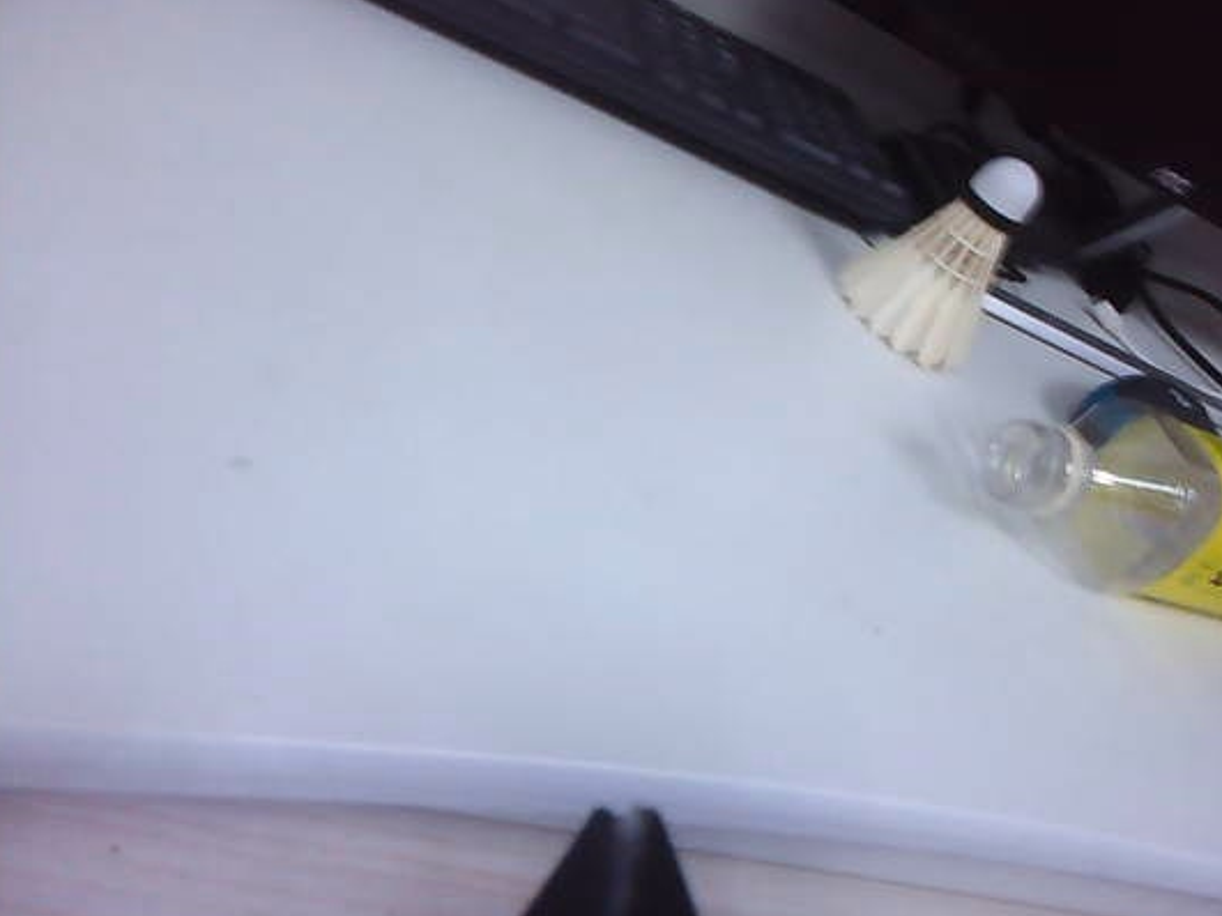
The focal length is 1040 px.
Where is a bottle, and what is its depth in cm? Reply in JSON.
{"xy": [1165, 512], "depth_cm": 35.2}
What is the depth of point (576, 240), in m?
0.36
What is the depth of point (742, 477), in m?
0.31
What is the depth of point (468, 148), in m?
0.36
